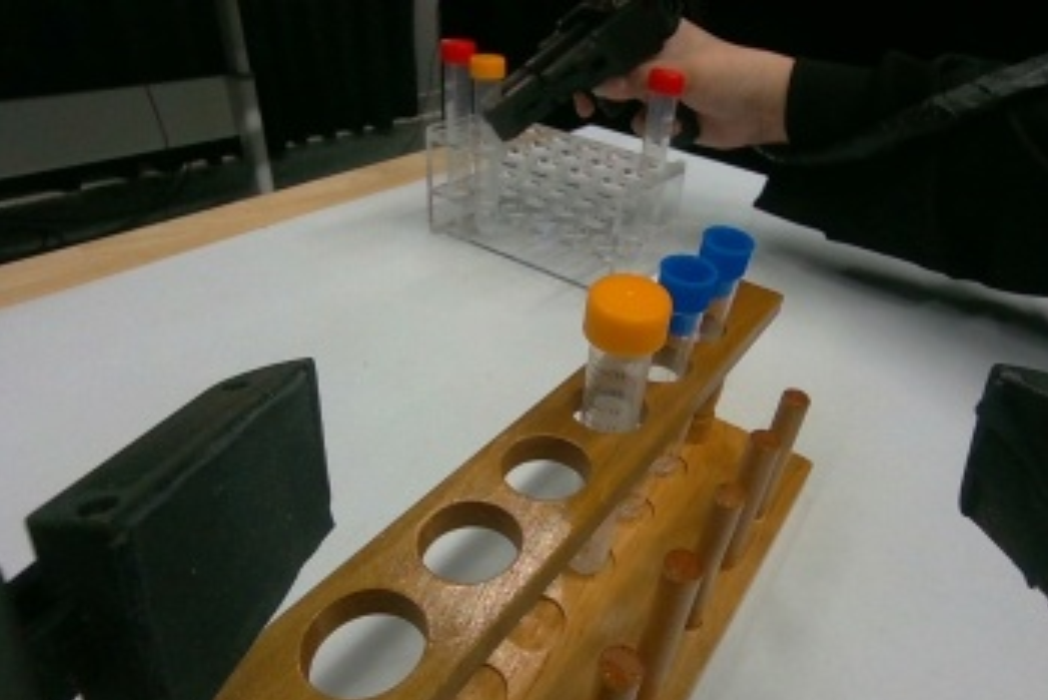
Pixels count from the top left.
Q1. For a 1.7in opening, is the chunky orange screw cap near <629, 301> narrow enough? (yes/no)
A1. yes

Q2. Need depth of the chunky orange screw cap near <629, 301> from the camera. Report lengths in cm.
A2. approx. 15.6cm

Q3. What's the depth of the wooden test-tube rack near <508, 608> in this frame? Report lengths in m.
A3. approx. 0.132m

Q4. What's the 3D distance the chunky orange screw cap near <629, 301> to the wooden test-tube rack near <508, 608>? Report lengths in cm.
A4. approx. 7.3cm

